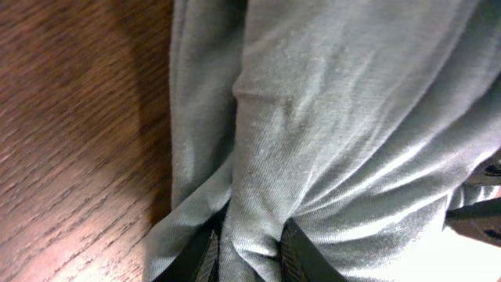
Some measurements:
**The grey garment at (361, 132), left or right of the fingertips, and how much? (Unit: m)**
Right: 0.042 meters

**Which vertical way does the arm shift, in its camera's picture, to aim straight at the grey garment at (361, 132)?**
Up

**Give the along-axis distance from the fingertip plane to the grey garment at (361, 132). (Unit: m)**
0.017 meters

